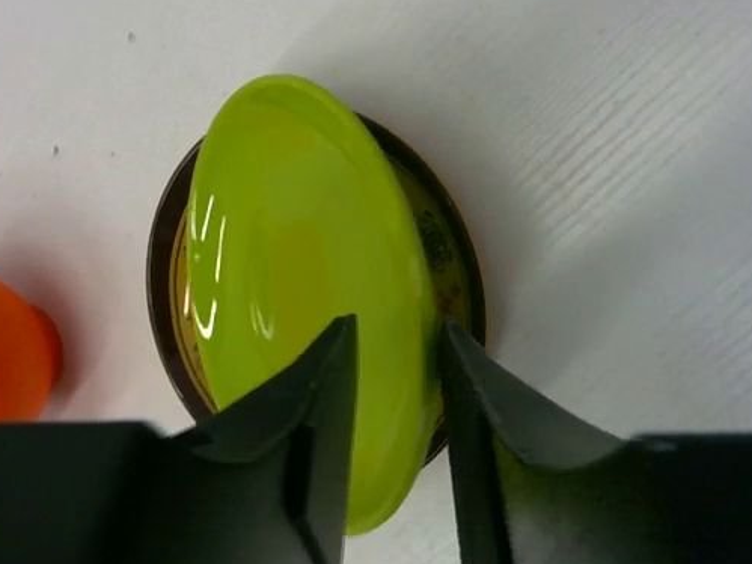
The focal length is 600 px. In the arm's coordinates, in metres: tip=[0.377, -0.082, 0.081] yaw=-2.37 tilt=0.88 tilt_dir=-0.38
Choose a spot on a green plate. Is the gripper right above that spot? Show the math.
Green plate: pixel (297, 279)
Going straight down, the gripper lands at: (416, 305)
Error right in the image ≈ -0.057 m
Error up in the image ≈ 0.000 m
Image right, in the arm's axes = (cos(yaw), sin(yaw)) = (cos(-2.37), sin(-2.37)) = (-0.717, -0.697)
Image up, in the arm's axes = (-sin(yaw), cos(yaw)) = (0.697, -0.717)
Move = error right × image right + error up × image up = -0.057 × (-0.717, -0.697) + 0.000 × (0.697, -0.717) = (0.041, 0.040) m
New position = tip + move = (0.377, -0.082) + (0.041, 0.040) = (0.418, -0.042) m
Distance to move = √(0.041² + 0.040²) = 0.057 m
Lined up (within 0.02 m)? 0.057 ≥ 0.02, so no
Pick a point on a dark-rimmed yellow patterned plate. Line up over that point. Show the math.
Dark-rimmed yellow patterned plate: pixel (452, 249)
Going straight down, the gripper lands at: (416, 305)
Error right in the image ≈ -0.006 m, after correcting for the viewing angle (in raw pixels, the point is right of the landing spot)
Error up in the image ≈ 0.011 m
Image right, in the arm's axes = (cos(yaw), sin(yaw)) = (cos(-2.37), sin(-2.37)) = (-0.717, -0.697)
Image up, in the arm's axes = (-sin(yaw), cos(yaw)) = (0.697, -0.717)
Move = error right × image right + error up × image up = -0.006 × (-0.717, -0.697) + 0.011 × (0.697, -0.717) = (0.012, -0.004) m
New position = tip + move = (0.377, -0.082) + (0.012, -0.004) = (0.389, -0.086) m
Distance to move = √(0.012² + (-0.004)²) = 0.013 m
Already lined up (within 0.02 m)? 0.013 < 0.02, so yes
